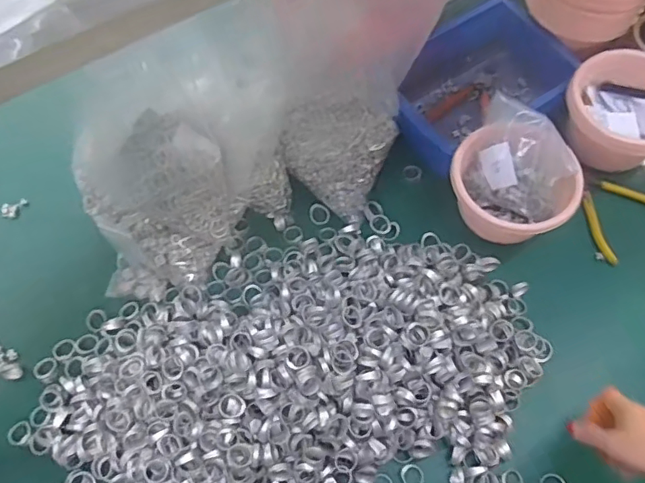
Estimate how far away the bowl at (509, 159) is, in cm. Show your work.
Endpoints: (501, 93), (501, 245)
Actual size ≈ 18.7 cm
Size in the image = 245 - 93 = 152 px
Focal length ≈ 540 px
Distance = focal length × actual size / size in the image = 540 × 18.7 / 152 = 66.4 cm
